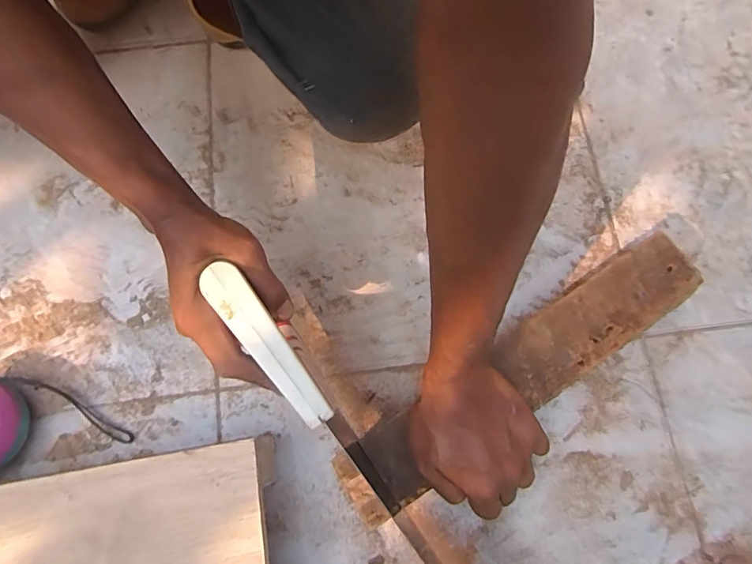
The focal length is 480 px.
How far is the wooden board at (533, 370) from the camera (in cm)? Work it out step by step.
Opposite edges: (349, 496), (682, 251)
Real size ≈ 34.2 cm
Size in pixels = sqrt((682 - 349)^2 + (496 - 251)^2) = 413 px
Distance from the camera = focal length * real size / size in pixels = 480 * 34.2 / 413 = 39.7 cm
